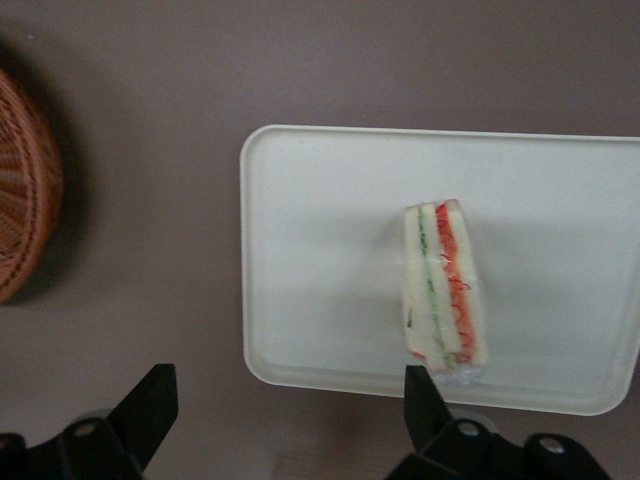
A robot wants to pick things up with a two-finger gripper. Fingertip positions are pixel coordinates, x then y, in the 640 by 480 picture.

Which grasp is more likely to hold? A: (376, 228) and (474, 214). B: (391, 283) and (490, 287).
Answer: B

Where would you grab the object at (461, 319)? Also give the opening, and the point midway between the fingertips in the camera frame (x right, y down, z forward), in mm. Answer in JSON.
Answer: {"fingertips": [[391, 288], [487, 282]], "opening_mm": 79, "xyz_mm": [97, 34, 325]}

